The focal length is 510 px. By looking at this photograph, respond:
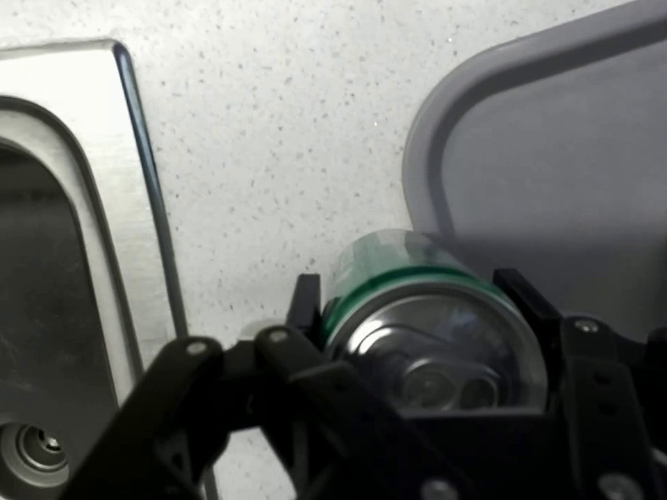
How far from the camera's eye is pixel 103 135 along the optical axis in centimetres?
25.3

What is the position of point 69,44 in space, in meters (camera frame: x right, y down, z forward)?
(-0.131, -0.102, 0.245)

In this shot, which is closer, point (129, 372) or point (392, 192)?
point (392, 192)

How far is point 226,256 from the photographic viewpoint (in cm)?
26.9

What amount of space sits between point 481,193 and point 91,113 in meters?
0.20

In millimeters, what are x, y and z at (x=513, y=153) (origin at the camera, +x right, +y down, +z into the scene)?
(88, -47, 251)

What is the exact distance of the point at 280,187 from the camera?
26.0 centimetres

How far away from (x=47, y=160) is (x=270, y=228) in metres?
0.12

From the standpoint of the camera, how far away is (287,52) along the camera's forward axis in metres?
0.24

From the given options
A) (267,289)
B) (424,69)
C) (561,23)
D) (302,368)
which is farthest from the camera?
(267,289)

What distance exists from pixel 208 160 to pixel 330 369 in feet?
0.60

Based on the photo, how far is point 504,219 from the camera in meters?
0.26

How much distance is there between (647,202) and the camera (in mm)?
256

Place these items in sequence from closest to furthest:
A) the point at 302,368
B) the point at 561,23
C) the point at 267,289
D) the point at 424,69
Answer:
the point at 302,368, the point at 561,23, the point at 424,69, the point at 267,289

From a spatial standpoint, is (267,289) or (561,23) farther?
(267,289)

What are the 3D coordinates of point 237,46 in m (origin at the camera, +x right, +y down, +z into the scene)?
(-0.047, -0.099, 0.245)

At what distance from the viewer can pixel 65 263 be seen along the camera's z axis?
40.5cm

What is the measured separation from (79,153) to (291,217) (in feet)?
0.38

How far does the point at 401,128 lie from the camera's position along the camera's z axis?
0.25 meters

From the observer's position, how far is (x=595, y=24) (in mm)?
222

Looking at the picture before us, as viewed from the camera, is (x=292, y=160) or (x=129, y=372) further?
(x=129, y=372)

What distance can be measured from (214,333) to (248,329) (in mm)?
28

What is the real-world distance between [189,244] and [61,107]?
93 millimetres
